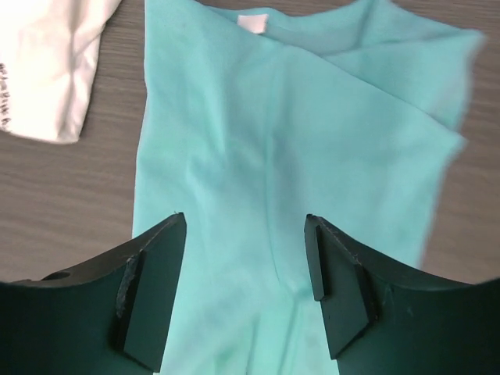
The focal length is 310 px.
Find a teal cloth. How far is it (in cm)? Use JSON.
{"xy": [326, 115], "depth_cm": 23.2}
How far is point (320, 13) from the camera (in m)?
0.230
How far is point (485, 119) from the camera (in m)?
0.220
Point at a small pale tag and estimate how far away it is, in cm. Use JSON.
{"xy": [255, 23], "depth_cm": 23.5}
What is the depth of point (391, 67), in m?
0.222
